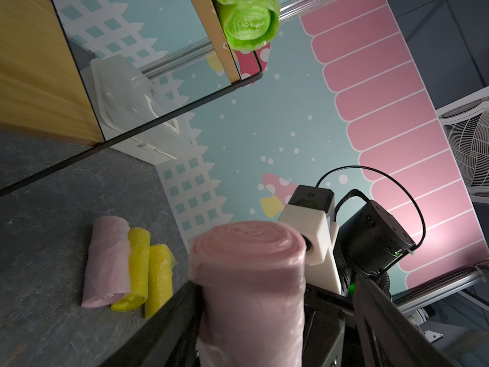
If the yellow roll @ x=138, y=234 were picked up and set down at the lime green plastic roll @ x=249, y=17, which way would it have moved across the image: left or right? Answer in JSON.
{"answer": "right"}
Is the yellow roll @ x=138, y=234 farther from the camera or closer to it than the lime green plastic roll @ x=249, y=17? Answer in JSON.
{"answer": "farther"}
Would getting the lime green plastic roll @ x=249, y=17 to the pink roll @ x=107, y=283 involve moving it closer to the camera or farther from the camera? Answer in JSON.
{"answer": "farther"}
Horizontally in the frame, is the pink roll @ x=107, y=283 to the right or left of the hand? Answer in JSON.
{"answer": "left"}
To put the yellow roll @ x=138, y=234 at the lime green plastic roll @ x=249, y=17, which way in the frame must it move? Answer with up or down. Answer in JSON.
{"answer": "up"}
